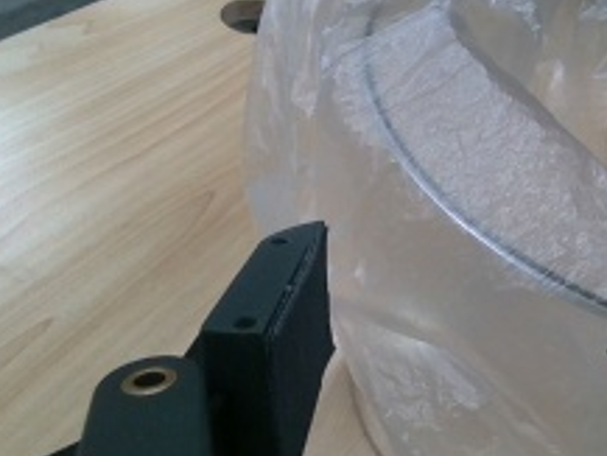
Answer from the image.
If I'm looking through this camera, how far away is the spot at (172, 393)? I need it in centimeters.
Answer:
7.0 centimeters
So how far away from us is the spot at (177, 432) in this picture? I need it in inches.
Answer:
2.5 inches
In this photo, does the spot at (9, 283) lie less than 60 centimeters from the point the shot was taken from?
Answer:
yes
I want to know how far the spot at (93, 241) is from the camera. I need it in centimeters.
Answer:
31.1 centimeters
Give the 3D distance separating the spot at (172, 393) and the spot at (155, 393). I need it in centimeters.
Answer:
0.2 centimeters
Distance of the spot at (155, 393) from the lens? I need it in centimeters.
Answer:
7.1 centimeters
